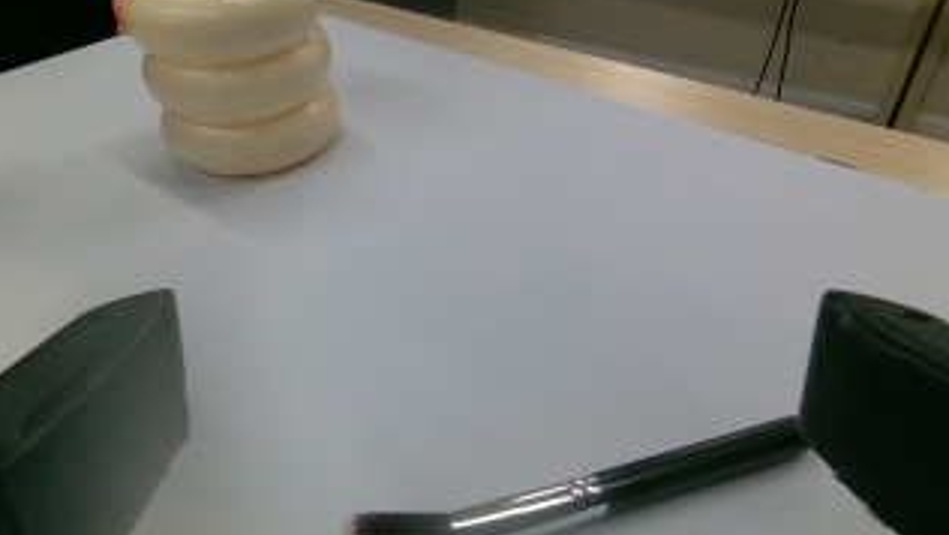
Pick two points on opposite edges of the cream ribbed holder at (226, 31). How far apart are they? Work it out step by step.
Actual size ≈ 9.4 cm
Edges: (147, 76), (328, 50)
Apparent size = sqrt((328 - 147)^2 + (76 - 50)^2) = 183 px
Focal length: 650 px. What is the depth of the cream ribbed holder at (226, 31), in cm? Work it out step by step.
Distance from the camera = focal length * actual size / apparent size = 650 * 9.4 / 183 = 33.4 cm
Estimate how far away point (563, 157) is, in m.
0.358
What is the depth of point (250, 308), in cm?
27.7
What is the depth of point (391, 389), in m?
0.238
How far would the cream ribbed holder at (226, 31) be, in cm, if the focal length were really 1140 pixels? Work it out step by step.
Distance from the camera = focal length * actual size / apparent size = 1140 * 9.4 / 183 = 58.6 cm
